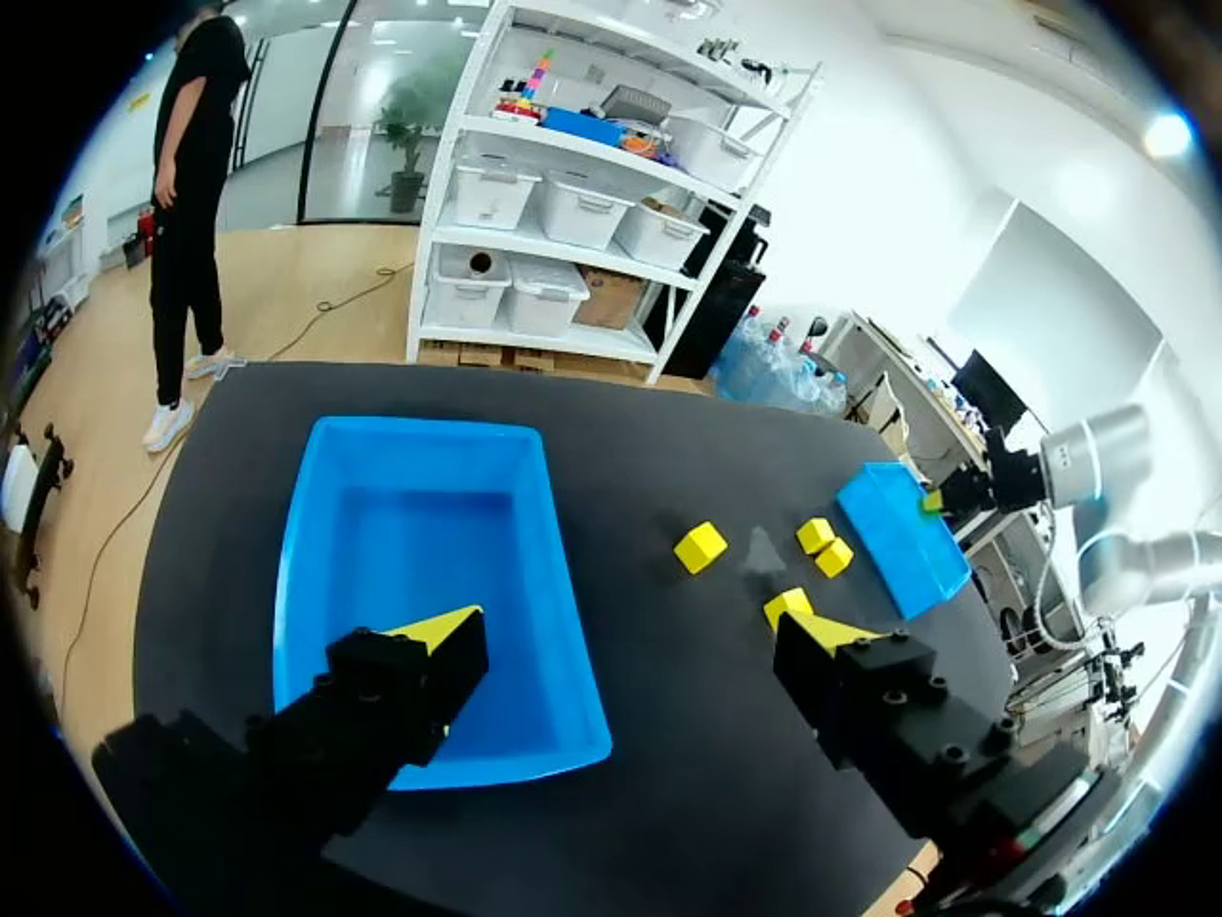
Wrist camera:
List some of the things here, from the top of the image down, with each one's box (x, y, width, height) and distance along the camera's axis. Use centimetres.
white plastic storage box: [666, 115, 96, 78]; 109.9 cm
white metal shelf: [462, 115, 279, 95]; 92.2 cm
white plastic storage box: [454, 155, 88, 74]; 104.8 cm
white plastic storage box: [540, 170, 94, 80]; 117.6 cm
white plastic storage box: [615, 203, 95, 68]; 133.5 cm
white metal shelf: [432, 203, 265, 87]; 118.7 cm
white plastic storage box: [426, 246, 86, 83]; 127.8 cm
white plastic storage box: [506, 254, 84, 82]; 138.4 cm
cardboard box: [573, 266, 70, 65]; 167.0 cm
plastic water bottle: [710, 306, 52, 76]; 192.1 cm
white metal shelf: [420, 315, 237, 50]; 178.5 cm
large blue plastic tray: [273, 416, 338, 375]; 26.4 cm
large blue plastic tray: [838, 462, 132, 157]; 40.5 cm
yellow cube: [796, 518, 40, 36]; 42.3 cm
yellow cube: [674, 522, 53, 53]; 34.2 cm
yellow cube: [815, 537, 38, 42]; 41.3 cm
yellow cube: [764, 586, 49, 46]; 33.7 cm

